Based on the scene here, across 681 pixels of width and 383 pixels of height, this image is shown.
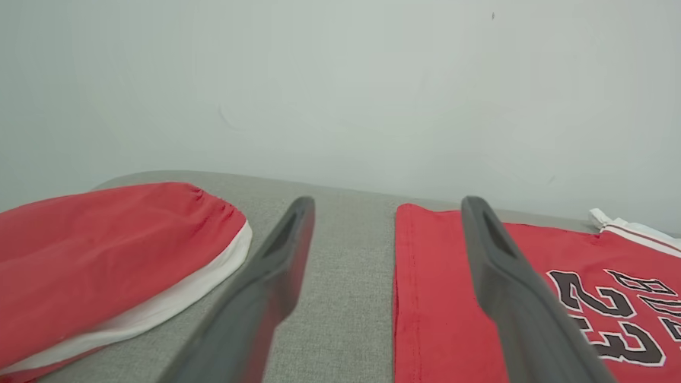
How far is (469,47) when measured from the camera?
53.0cm

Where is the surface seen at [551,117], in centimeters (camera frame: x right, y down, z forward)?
(34.3, -12.1, 56.6)

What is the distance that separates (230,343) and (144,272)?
22.5 centimetres

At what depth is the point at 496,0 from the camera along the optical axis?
49.5cm

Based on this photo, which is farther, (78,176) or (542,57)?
(78,176)

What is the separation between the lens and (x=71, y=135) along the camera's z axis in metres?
0.669

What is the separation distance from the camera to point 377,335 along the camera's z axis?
26.5 centimetres

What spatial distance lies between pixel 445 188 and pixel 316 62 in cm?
30.7

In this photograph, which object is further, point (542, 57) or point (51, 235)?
point (542, 57)

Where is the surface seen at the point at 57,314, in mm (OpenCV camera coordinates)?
(-155, 68, 220)

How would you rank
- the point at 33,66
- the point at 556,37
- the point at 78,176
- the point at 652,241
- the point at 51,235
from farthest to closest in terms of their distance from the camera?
the point at 78,176 > the point at 33,66 > the point at 556,37 > the point at 652,241 > the point at 51,235

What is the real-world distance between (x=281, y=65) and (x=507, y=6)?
348 millimetres

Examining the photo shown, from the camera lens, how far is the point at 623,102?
54.0cm

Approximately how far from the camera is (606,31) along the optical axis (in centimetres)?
49.5

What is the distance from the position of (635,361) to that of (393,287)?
188 mm

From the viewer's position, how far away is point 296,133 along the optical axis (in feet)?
2.052

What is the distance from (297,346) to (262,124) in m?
0.438

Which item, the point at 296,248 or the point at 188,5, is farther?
the point at 188,5

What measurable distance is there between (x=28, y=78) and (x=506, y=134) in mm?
787

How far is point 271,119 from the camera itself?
0.618 m

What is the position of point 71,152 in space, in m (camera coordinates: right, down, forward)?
(-0.465, -0.069, 0.683)

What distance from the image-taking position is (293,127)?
62.1cm

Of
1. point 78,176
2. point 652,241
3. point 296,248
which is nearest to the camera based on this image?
point 296,248
